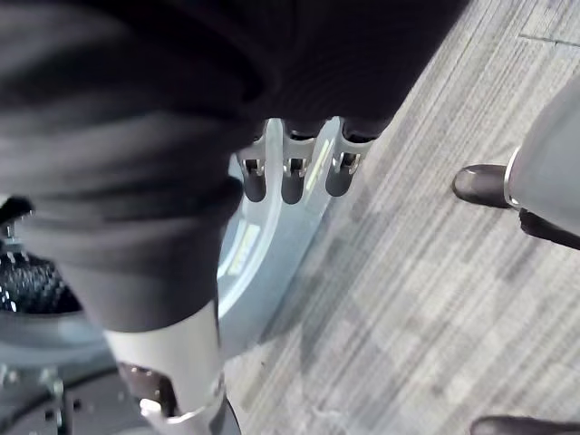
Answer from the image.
Prompt: distance point 52,21 and point 193,314
Answer in centimetres. A rough figure will do. Return JSON.
Response: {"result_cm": 6}

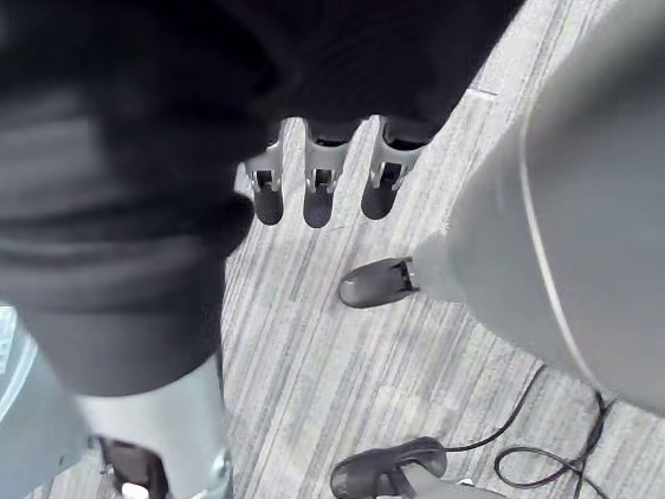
Prompt: distance point 123,445 and point 503,205
Answer in centimetres. A rough figure will do. Return JSON.
Response: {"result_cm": 16}

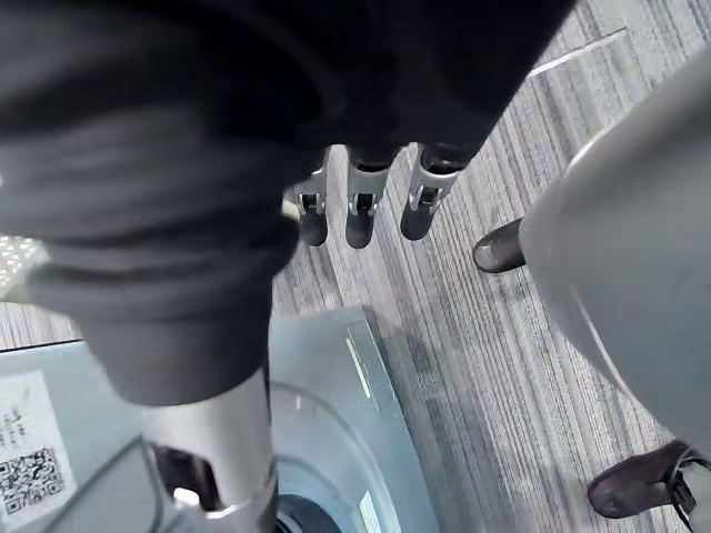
Prompt: distance point 296,350 and point 202,405
Answer in centimetres. A rough figure will do. Return JSON.
Response: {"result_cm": 33}

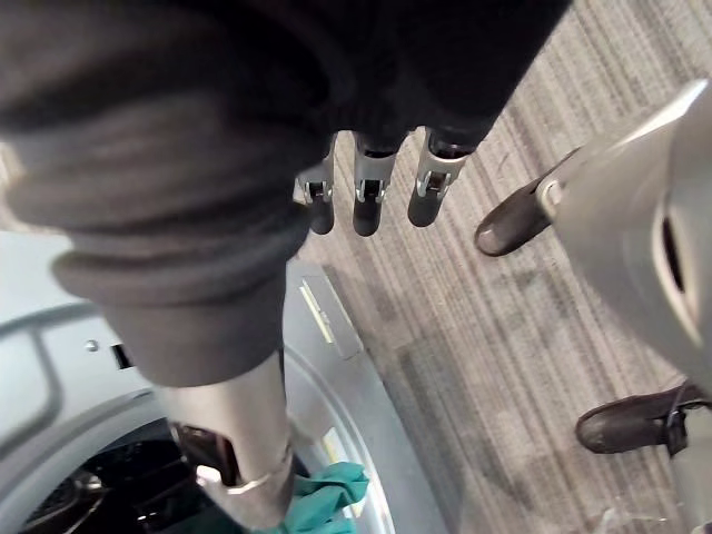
Prompt: distance point 453,397 and point 393,236
Answer in centimetres. A rough figure will do. Return JSON.
Response: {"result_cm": 29}

